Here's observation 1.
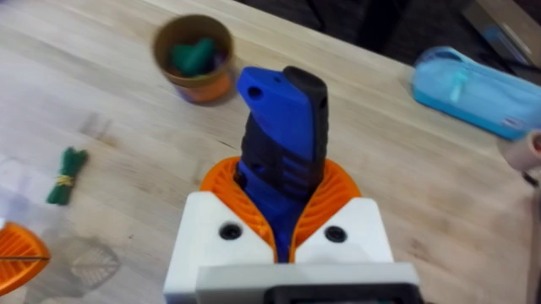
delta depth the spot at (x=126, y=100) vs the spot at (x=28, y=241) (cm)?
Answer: 19.1cm farther.
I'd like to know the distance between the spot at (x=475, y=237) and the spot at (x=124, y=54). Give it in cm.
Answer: Around 78.3cm, point to point.
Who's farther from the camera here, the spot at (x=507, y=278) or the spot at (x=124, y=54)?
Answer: I think the spot at (x=124, y=54).
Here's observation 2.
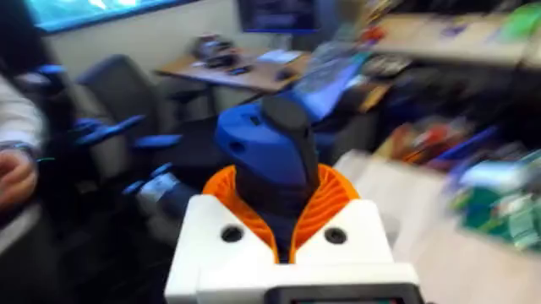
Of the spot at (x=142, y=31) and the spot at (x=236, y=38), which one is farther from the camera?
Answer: That would be the spot at (x=236, y=38).
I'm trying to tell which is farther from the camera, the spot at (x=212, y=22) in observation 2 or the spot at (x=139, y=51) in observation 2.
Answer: The spot at (x=212, y=22) in observation 2 sits farther back.
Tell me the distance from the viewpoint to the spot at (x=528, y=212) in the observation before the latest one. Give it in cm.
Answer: The depth is 58.6cm.
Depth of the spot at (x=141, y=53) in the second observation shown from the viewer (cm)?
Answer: Close to 227.0cm.
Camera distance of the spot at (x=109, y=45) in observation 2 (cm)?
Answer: It's roughly 209.5cm from the lens.
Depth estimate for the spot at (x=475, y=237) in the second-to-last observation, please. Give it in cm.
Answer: Looks like 55.8cm.
